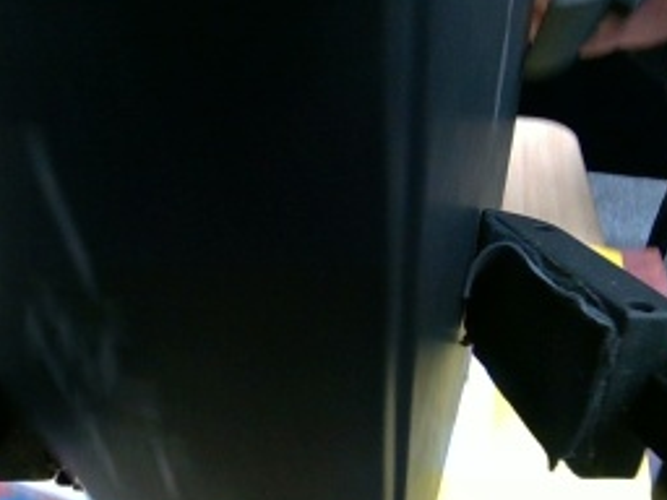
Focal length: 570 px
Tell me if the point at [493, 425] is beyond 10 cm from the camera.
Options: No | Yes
Yes
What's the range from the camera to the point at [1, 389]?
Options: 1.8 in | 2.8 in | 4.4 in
2.8 in
